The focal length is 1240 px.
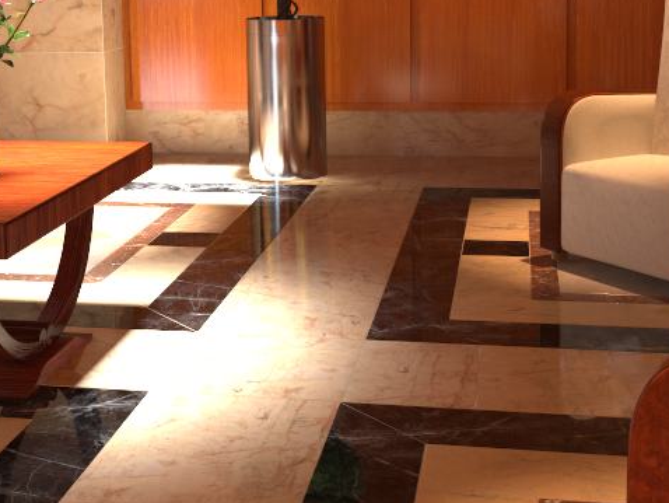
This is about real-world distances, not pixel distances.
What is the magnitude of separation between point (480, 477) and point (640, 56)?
4.11m

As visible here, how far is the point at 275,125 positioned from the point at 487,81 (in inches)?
49.3

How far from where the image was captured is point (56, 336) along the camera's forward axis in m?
3.51

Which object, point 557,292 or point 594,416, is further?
point 557,292

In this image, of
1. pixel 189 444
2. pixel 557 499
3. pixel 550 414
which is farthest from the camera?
pixel 550 414

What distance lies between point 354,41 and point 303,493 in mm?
4234

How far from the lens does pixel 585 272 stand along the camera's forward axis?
172 inches

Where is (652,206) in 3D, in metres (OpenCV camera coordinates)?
(1.01, -0.15, 4.05)

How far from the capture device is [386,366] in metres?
3.45

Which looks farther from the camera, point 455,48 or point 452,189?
point 455,48

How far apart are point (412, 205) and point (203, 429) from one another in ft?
8.61

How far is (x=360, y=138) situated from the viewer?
22.1ft

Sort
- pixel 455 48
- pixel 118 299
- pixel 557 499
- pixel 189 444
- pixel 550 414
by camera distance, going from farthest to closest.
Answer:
pixel 455 48 → pixel 118 299 → pixel 550 414 → pixel 189 444 → pixel 557 499

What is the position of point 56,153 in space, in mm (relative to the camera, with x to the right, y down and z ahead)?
(-835, -291, 3676)

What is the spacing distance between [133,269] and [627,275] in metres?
1.71

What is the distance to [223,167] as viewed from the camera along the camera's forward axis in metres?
6.44

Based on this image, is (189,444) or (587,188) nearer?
(189,444)

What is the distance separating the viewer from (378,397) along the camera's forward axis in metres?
3.22

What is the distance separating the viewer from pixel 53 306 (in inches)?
142

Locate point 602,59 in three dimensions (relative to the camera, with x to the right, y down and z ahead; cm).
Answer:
(138, -99, 643)

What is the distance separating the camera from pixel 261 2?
6.60 meters

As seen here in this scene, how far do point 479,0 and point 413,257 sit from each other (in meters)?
2.32

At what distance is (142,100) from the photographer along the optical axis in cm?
683
